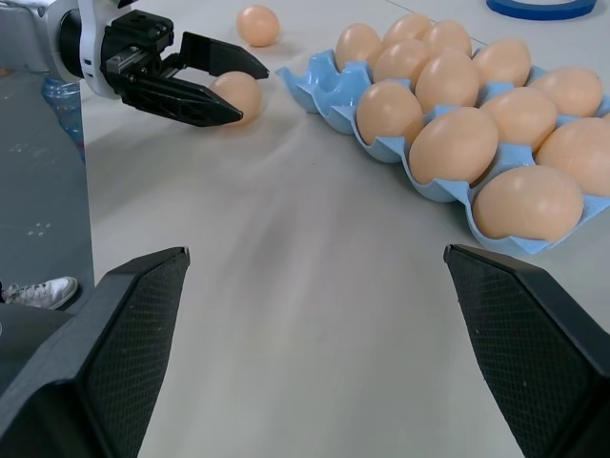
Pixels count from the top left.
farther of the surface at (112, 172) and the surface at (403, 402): The surface at (112, 172)
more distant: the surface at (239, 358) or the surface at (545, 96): The surface at (545, 96)
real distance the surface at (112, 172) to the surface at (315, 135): 0.156 m
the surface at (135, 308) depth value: 0.070 m
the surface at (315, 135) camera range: 0.294 m
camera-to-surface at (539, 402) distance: 0.065 m
